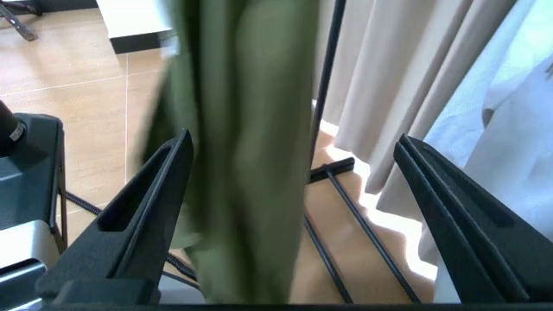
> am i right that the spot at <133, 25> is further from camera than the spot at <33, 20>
Nope.
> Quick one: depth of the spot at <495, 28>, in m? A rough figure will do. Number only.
0.4
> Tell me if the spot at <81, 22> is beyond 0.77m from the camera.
Yep.
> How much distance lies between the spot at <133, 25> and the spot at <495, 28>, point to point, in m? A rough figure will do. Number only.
1.7
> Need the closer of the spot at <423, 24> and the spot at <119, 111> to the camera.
spot at <423, 24>
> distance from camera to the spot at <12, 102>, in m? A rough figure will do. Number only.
1.3
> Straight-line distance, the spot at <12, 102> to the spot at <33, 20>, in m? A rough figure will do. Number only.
1.0
